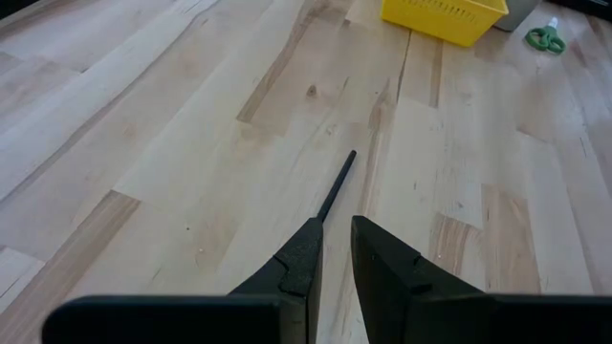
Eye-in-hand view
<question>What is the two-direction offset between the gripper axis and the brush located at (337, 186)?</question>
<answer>It's 0.011 meters to the right and 0.033 meters down.</answer>
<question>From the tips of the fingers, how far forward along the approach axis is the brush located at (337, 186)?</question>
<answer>Something like 0.121 meters.</answer>
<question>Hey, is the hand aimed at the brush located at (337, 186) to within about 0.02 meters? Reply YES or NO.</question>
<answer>NO</answer>
